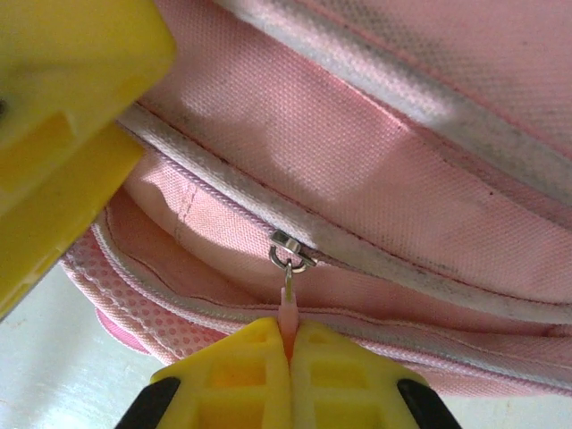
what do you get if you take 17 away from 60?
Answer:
taking 17 away from 60 leaves 43.
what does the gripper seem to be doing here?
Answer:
it seems to be working a zipper by its pull tab.
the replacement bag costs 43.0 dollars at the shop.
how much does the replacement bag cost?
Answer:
43.0 dollars
Is it the spot at pixel (210, 243) or the spot at pixel (387, 378) that's farther from the camera? Reply in plain English.
Answer:
Ranking the spot at pixel (210, 243) and the spot at pixel (387, 378) by depth, the farther comes out as the spot at pixel (210, 243).
Give the depth of the spot at pixel (327, 357) relative to the camera. Answer in inches. Reply in plain English.
Answer:
The camera is separated from the spot at pixel (327, 357) by 3 in.
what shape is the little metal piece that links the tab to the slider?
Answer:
it's shaped like a rounded ring.
distance from camera to the small metal slider at (292, 253) (inches)? Reply in plain English.
Answer:
The camera is separated from the small metal slider at (292, 253) by 4 in.
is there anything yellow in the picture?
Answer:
yes, there are yellow parts in view.
